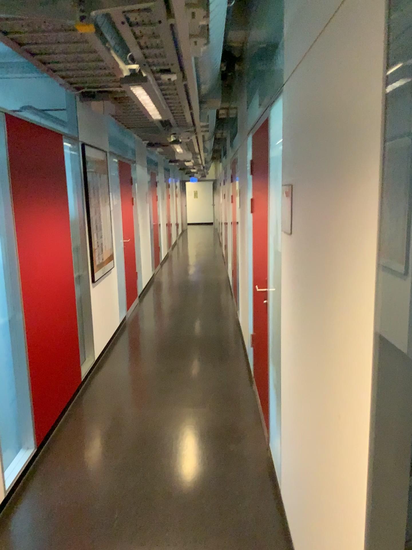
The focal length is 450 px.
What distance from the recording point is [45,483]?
267cm

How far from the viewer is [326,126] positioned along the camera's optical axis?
1327 mm

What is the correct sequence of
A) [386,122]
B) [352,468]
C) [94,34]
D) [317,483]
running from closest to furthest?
[386,122]
[352,468]
[317,483]
[94,34]

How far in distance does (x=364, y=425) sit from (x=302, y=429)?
802 millimetres

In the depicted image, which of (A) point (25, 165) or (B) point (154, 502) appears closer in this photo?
(B) point (154, 502)

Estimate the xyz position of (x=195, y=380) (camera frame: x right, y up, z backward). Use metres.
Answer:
(-0.09, -0.99, -4.07)

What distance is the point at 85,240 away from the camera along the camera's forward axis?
4270 mm

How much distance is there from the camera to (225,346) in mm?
4930

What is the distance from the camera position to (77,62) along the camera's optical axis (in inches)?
88.4

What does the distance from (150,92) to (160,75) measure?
1.51 ft

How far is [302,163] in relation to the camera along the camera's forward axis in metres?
1.66

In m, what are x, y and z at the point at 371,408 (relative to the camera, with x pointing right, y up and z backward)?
(0.37, -0.31, -1.01)

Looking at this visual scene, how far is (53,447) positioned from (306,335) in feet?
7.15

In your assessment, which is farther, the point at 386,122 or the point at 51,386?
the point at 51,386

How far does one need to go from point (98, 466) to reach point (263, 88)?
2870 millimetres

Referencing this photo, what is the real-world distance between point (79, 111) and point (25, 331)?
2244 mm

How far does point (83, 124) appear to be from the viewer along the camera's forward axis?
4227mm

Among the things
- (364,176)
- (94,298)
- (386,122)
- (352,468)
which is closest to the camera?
(386,122)

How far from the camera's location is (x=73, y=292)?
3.66 metres

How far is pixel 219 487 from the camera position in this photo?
2.61 metres

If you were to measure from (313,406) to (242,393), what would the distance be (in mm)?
2290

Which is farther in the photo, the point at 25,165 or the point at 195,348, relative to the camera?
the point at 195,348

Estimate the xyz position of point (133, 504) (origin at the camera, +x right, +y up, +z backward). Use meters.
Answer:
(-0.39, -1.29, -2.48)
